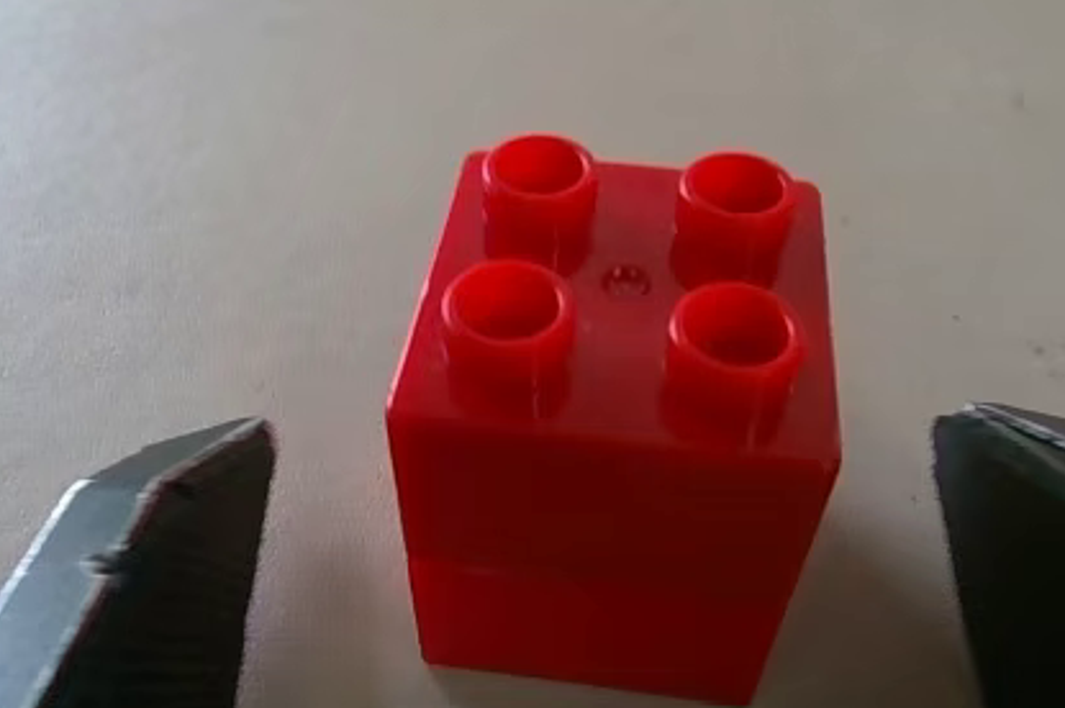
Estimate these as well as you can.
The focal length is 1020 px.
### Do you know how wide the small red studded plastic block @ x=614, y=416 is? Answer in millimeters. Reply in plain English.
The span of the small red studded plastic block @ x=614, y=416 from edge to edge is 31 mm.

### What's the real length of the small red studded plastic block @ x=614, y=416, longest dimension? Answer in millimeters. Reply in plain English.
The physical length of the small red studded plastic block @ x=614, y=416 comes to roughly 47 mm.

